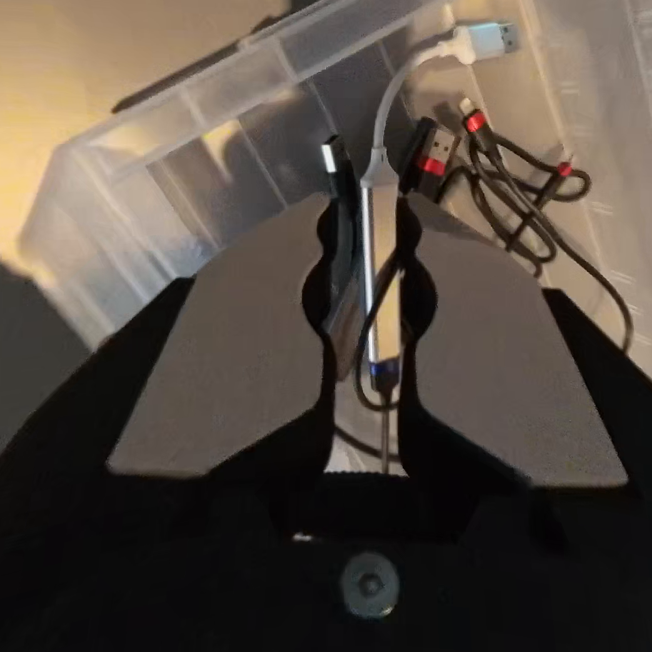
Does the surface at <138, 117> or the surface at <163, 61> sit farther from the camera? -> The surface at <163, 61>, it's more distant.
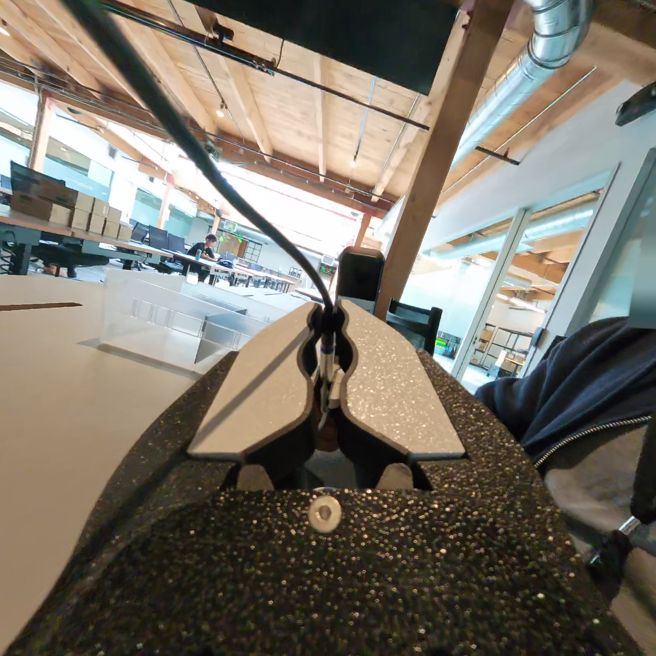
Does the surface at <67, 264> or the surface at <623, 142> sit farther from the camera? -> The surface at <67, 264>, it's more distant.
